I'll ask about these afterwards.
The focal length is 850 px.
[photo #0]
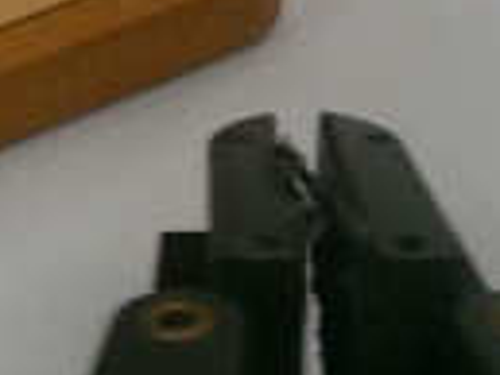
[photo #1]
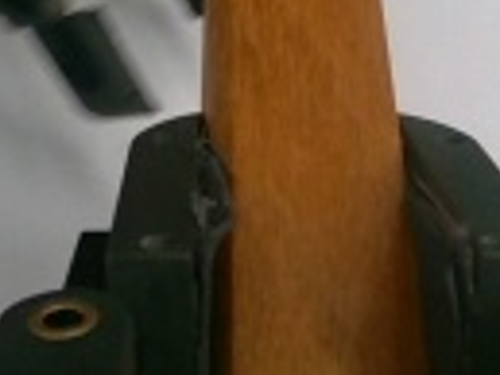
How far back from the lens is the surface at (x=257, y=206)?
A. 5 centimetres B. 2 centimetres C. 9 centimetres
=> C
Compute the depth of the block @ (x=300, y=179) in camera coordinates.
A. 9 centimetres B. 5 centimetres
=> A
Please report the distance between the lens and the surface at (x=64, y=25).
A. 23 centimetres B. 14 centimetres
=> A
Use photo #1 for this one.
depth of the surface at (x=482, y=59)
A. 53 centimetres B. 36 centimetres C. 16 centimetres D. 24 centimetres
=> B
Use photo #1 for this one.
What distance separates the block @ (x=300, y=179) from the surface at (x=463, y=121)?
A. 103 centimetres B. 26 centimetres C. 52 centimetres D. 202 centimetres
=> B
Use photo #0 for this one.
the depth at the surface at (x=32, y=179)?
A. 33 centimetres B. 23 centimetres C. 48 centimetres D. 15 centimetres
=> D
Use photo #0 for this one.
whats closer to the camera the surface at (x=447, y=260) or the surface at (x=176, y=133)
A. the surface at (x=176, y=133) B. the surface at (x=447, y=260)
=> B
